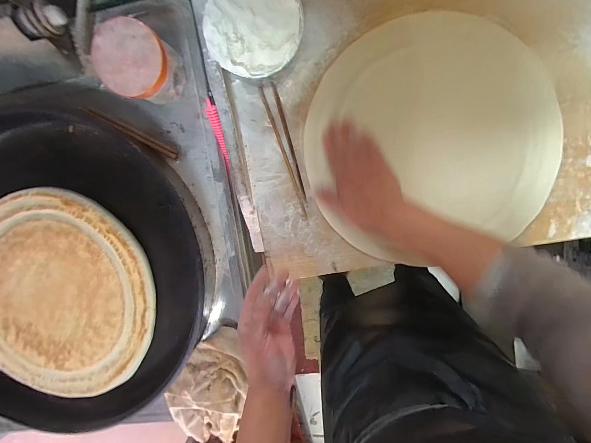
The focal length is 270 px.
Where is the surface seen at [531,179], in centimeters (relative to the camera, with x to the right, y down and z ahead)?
(36.7, -6.6, 41.9)

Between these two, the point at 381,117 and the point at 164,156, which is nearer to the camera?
the point at 381,117

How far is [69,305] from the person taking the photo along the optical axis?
47.5 cm

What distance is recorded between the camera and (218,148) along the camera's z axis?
45.5cm

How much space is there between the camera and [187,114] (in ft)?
1.480

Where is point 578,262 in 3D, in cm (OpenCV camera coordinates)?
(65.3, 9.5, 62.5)

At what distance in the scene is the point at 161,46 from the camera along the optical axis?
0.361 meters

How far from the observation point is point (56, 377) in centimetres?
49.6

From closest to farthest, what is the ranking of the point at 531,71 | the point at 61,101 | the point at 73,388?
the point at 531,71, the point at 61,101, the point at 73,388

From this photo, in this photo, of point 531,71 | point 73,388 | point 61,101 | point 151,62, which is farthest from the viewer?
point 73,388

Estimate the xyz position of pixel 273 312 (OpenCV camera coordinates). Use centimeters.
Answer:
(-3.3, 13.4, 40.0)

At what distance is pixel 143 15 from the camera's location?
0.428 m

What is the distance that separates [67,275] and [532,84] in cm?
81.3

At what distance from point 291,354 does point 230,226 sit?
9.07 inches

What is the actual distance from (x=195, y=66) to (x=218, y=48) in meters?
0.112

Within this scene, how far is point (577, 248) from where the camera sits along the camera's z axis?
623mm

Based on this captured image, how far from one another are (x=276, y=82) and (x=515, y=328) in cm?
44.5

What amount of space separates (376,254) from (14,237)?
2.003 ft

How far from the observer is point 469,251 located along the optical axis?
0.326 meters

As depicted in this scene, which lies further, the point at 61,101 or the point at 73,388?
the point at 73,388

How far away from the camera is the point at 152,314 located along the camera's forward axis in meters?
0.471

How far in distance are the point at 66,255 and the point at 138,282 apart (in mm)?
134
